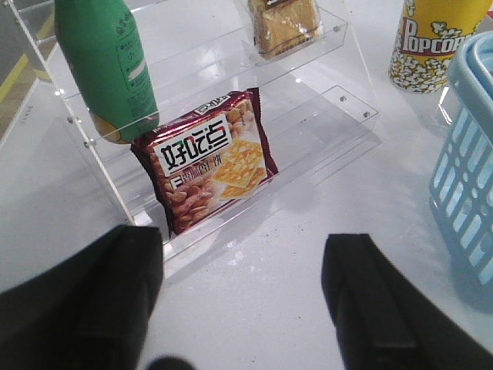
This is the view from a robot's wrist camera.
Width-wise, the maroon-edged snack bag comes in at 135 millimeters.
Between the yellow popcorn cup at (434, 26) and the green bottle at (96, 32), the distance is 419 millimeters.
